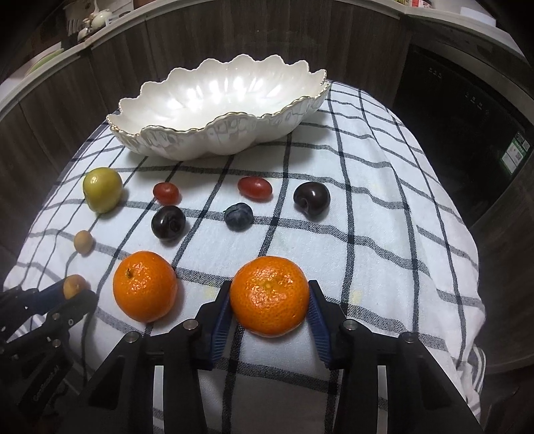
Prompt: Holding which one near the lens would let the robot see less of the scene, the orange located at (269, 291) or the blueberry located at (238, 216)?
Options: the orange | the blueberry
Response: the orange

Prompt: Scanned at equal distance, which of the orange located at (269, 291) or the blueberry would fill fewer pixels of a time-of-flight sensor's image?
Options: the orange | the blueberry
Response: the blueberry

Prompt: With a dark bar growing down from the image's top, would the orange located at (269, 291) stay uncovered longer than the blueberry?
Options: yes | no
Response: yes

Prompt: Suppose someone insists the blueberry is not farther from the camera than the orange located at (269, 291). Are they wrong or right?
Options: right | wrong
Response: wrong

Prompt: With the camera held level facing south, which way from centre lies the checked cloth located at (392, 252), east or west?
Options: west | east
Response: west

